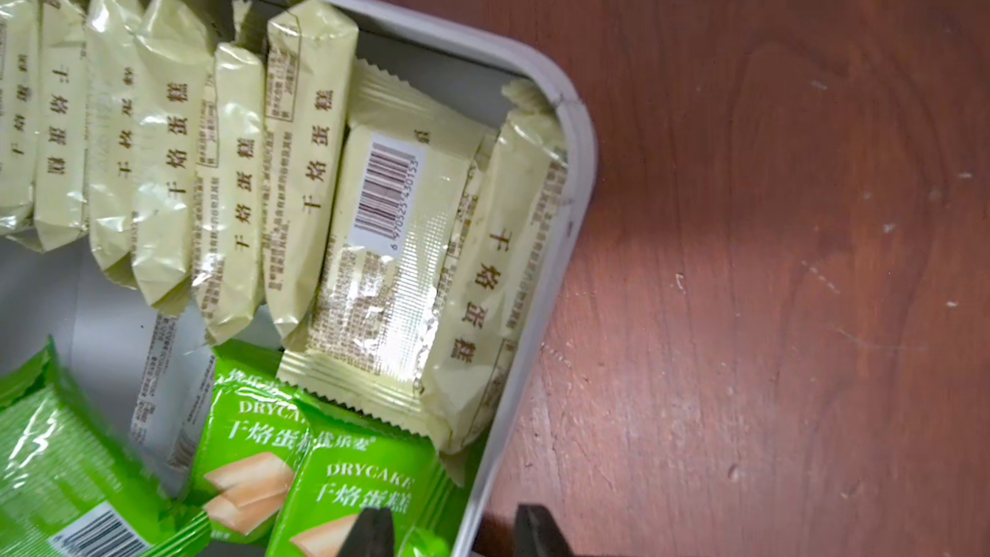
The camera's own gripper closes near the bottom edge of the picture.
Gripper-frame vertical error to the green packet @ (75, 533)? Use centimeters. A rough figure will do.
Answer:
down 4
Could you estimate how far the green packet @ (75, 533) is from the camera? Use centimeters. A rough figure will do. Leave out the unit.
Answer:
14
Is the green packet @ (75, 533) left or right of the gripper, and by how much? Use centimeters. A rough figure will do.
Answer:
left 11
